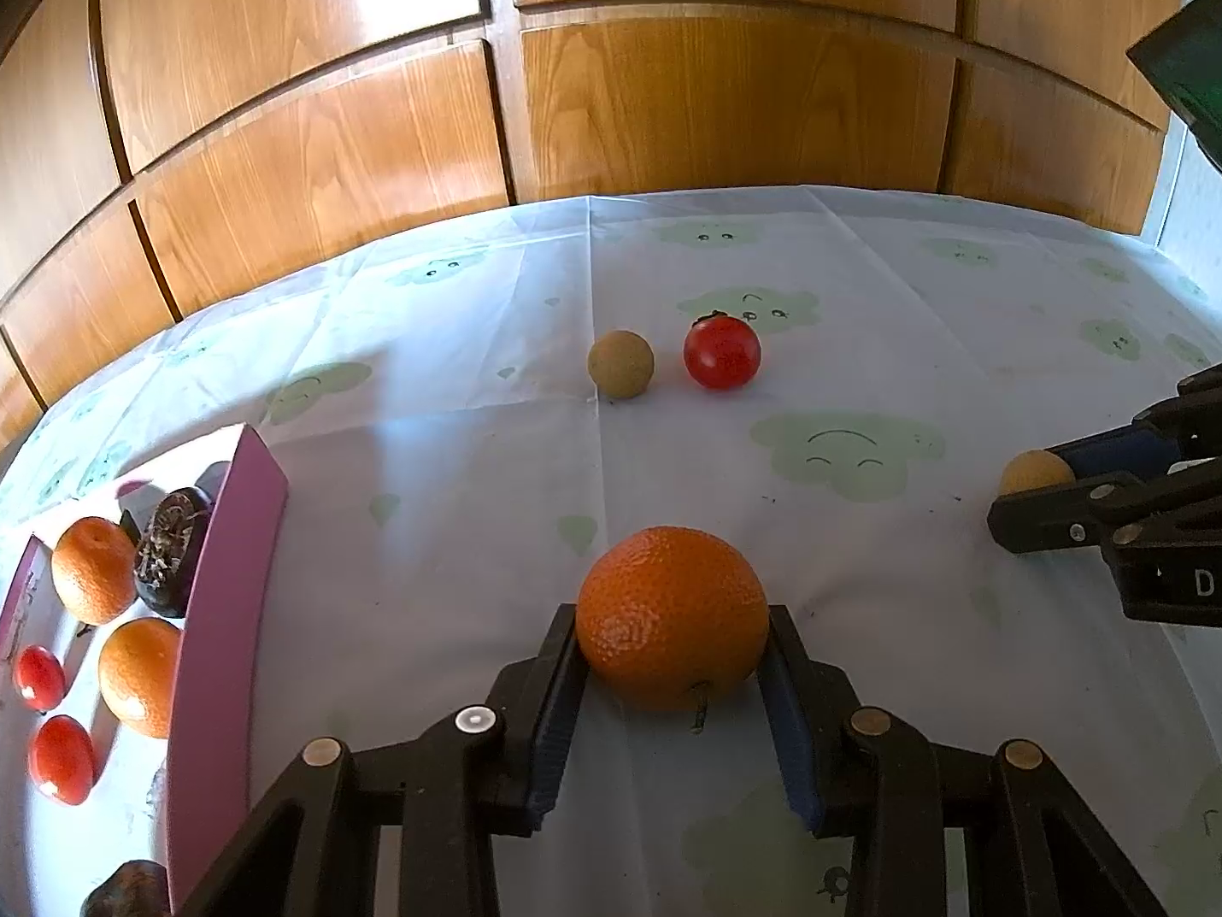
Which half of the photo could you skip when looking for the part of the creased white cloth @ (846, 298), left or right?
left
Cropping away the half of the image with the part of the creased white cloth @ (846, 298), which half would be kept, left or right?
left
